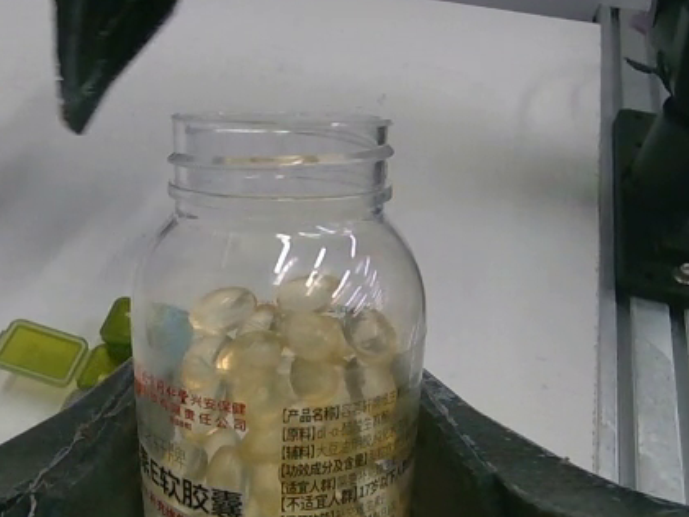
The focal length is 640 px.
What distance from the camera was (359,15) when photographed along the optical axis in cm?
63.6

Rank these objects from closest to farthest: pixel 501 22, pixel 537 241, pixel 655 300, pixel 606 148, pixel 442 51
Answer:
pixel 655 300 < pixel 537 241 < pixel 606 148 < pixel 442 51 < pixel 501 22

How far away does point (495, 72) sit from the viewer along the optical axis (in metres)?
0.570

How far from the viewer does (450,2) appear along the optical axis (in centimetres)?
67.0

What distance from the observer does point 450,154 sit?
0.480m

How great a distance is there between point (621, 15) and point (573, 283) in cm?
40.4

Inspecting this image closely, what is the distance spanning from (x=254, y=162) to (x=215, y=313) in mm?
23

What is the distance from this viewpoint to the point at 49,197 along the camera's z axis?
0.415m

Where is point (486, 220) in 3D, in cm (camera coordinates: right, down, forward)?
(9.1, -2.4, 43.1)

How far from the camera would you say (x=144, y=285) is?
10.2 centimetres

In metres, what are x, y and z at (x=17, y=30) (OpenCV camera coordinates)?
(-0.304, -0.213, 0.577)

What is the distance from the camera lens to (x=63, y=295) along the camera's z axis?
1.163 ft

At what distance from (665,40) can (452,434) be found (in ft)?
1.186

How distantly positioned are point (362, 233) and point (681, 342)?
333 millimetres

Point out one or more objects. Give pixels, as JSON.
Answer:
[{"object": "clear bottle", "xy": [279, 388]}]

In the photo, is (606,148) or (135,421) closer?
(135,421)

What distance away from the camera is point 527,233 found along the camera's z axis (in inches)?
16.73

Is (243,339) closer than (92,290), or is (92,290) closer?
(243,339)
